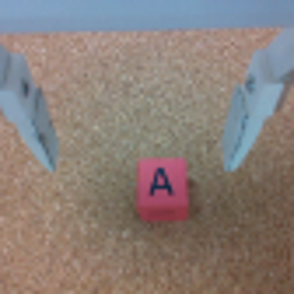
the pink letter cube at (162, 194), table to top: 1.3 inches
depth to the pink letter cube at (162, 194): 10.0 inches
